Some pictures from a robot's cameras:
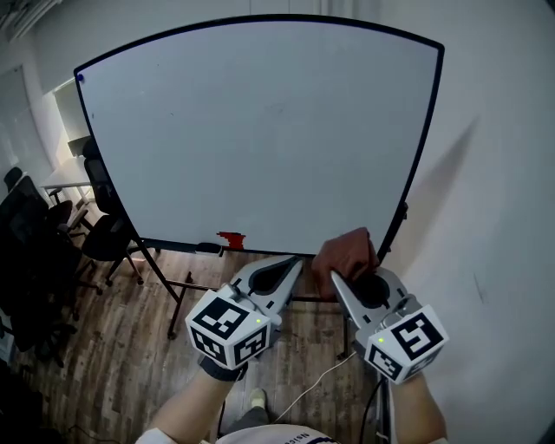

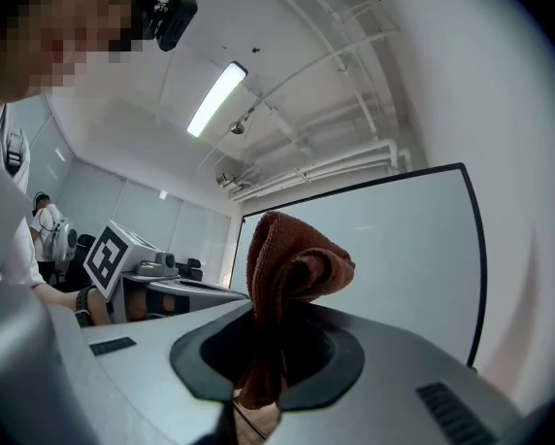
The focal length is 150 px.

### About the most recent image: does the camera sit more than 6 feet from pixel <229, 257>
yes

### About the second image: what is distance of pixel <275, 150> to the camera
~9.6 feet

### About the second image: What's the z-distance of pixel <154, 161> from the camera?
~7.5 feet

